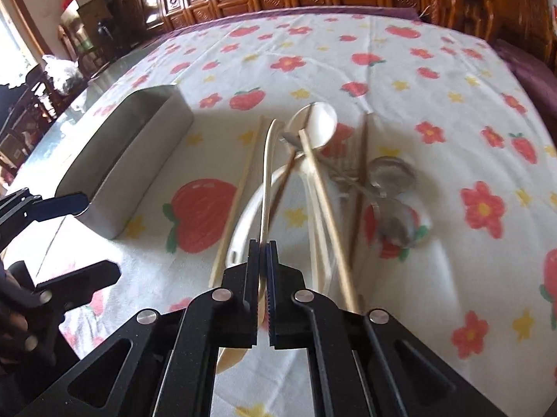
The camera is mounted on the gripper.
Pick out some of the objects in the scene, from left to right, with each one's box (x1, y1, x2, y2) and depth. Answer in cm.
wooden chopstick: [209, 116, 264, 287], 18.2 cm
wooden chopstick: [269, 103, 313, 227], 19.2 cm
wooden chopstick: [299, 130, 360, 313], 13.3 cm
metal fork: [330, 127, 361, 199], 20.6 cm
wooden chopstick: [349, 112, 369, 268], 20.9 cm
metal spoon: [367, 156, 416, 198], 18.4 cm

